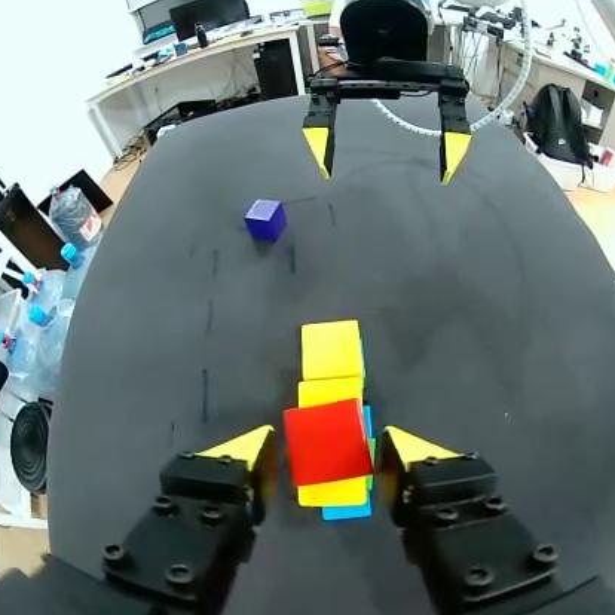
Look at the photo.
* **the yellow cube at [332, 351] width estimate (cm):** 3.1
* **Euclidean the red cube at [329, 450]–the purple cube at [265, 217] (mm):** 251
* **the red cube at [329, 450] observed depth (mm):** 106
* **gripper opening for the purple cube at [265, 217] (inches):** 1.6
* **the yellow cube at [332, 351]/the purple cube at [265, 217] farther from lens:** purple cube
